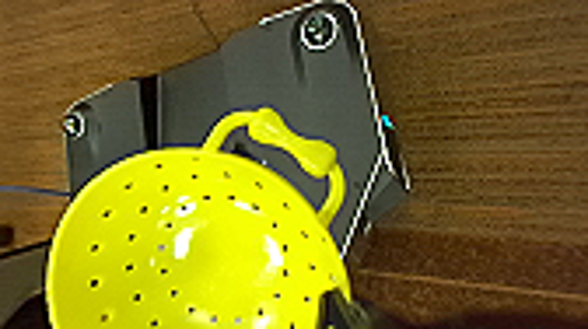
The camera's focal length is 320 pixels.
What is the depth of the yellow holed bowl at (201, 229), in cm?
15.1
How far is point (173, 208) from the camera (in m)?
0.159
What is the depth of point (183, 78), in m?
0.620
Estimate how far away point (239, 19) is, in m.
0.789
